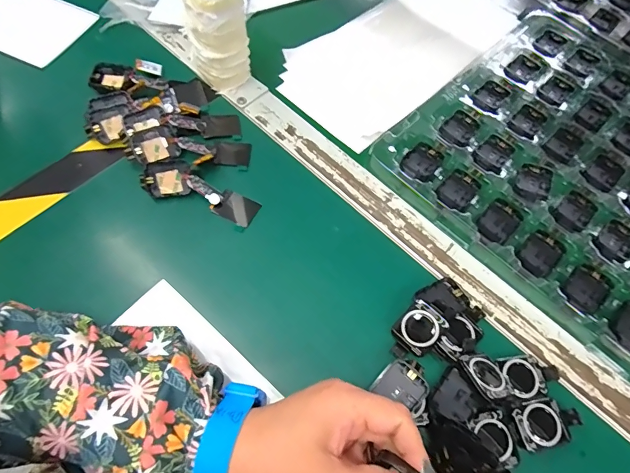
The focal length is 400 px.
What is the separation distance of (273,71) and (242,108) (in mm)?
68

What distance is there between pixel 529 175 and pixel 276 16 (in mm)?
348

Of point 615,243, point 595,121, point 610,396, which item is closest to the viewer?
point 610,396

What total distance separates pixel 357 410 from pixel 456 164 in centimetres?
27.0

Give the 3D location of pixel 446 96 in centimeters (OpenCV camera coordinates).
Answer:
(14.3, -15.1, 42.8)

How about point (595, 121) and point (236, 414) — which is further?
point (595, 121)

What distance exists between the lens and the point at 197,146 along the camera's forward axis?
38.5cm

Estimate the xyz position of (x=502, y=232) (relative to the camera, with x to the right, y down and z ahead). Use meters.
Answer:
(0.174, -0.004, 0.367)

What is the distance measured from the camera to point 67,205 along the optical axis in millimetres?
360

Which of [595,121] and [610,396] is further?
[595,121]

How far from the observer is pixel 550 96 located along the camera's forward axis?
17.73 inches

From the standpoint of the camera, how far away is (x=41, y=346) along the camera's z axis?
0.780ft

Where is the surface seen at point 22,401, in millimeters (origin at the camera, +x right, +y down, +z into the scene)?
(-164, 93, 223)

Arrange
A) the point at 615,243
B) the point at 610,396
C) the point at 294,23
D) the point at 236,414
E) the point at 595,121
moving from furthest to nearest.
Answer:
1. the point at 294,23
2. the point at 595,121
3. the point at 615,243
4. the point at 610,396
5. the point at 236,414

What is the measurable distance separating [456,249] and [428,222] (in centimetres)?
3.5

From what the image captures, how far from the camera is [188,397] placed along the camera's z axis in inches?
8.89

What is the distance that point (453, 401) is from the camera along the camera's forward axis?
0.30 metres

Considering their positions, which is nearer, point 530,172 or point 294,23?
point 530,172

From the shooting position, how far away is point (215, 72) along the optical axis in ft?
1.32

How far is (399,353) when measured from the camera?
31.8 cm

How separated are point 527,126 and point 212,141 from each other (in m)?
0.34

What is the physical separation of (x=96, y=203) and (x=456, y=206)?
13.19 inches

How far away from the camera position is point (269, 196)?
1.225ft
